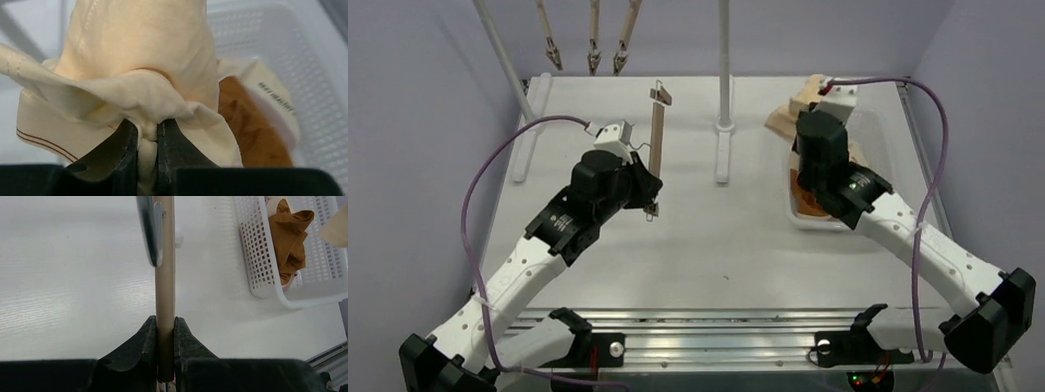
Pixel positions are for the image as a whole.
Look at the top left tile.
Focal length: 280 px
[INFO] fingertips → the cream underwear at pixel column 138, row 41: 4 cm
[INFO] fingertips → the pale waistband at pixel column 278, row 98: 33 cm
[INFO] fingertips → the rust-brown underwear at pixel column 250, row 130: 23 cm
